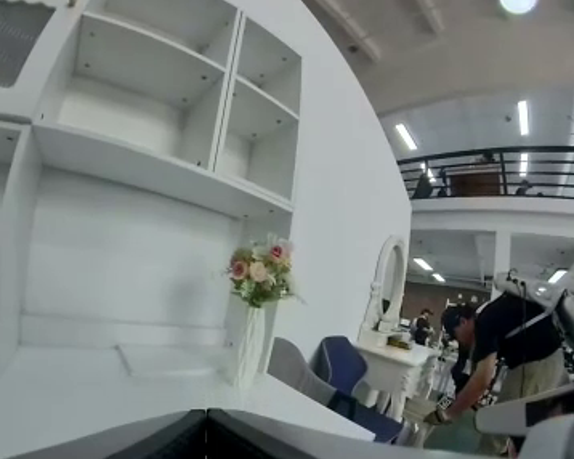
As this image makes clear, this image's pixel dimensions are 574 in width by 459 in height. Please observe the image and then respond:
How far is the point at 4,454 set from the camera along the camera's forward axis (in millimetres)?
67

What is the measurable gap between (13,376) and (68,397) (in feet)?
0.463

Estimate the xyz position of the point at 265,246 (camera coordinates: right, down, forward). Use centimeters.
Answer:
(-4.5, 3.5, 53.6)

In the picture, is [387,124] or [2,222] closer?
[2,222]

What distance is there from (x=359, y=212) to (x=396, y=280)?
0.983 m

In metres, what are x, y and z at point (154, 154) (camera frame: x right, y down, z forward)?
(-0.265, -0.172, 0.472)

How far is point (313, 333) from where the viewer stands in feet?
4.135

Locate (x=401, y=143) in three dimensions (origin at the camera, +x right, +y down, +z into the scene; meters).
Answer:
(2.630, -1.978, 5.787)

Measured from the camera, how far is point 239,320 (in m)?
0.810

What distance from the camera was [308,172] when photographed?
1.250 metres

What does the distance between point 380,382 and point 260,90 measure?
5.327ft

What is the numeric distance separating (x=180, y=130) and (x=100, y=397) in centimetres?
81.4

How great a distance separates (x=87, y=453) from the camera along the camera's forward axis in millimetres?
35

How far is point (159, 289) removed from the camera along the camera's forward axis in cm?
67.5

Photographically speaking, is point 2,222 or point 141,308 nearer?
point 2,222

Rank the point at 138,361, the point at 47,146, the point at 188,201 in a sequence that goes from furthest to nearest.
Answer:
the point at 188,201
the point at 138,361
the point at 47,146

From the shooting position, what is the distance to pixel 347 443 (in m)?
0.067

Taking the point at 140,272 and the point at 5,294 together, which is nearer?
the point at 5,294

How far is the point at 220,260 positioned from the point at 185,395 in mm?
521

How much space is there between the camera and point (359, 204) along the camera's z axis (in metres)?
1.653

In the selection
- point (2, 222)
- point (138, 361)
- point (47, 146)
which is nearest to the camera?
point (2, 222)

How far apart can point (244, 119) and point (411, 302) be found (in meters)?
7.055

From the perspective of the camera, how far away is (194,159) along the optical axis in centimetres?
63.5
